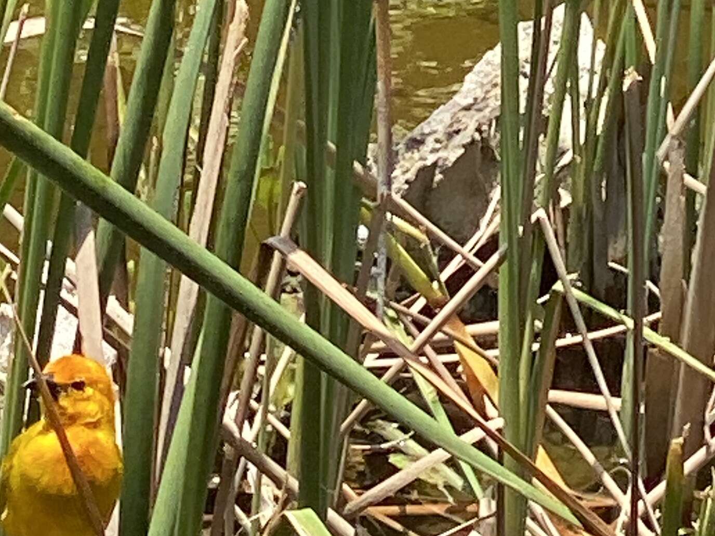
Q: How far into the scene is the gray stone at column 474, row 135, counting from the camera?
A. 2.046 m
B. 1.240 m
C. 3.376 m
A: A
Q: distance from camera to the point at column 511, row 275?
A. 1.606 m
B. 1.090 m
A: B
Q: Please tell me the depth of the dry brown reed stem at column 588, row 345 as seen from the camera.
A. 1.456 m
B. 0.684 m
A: A
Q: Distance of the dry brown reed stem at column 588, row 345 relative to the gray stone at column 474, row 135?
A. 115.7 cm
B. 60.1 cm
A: B
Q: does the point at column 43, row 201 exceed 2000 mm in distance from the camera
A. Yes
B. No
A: B
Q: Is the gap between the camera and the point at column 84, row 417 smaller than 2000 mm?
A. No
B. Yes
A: B
